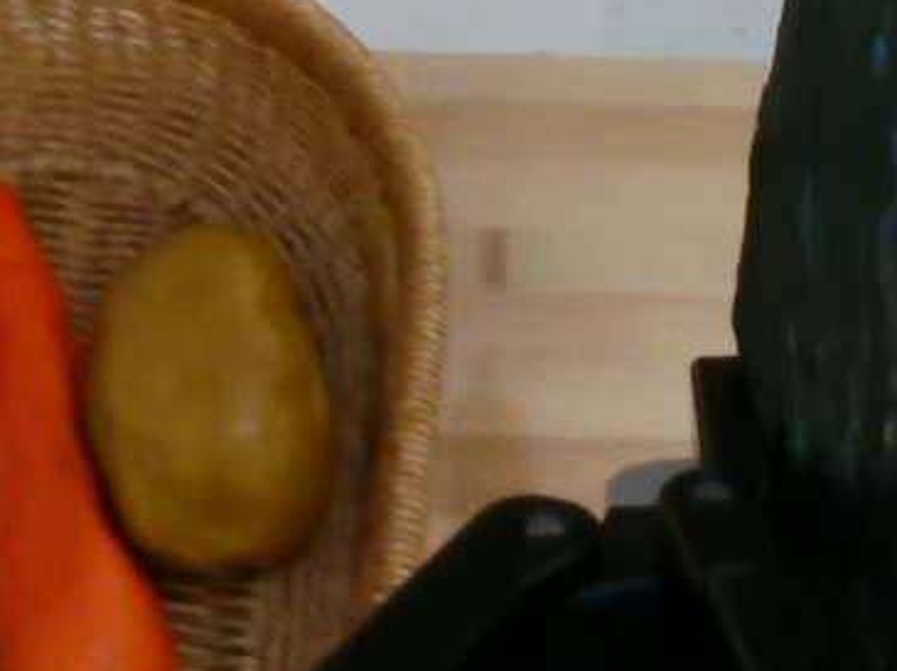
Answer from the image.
from the camera's view, the carrot is, relative to the potato, on the left.
Along the image's vertical axis, the carrot is displaced from the potato in this direction: down.
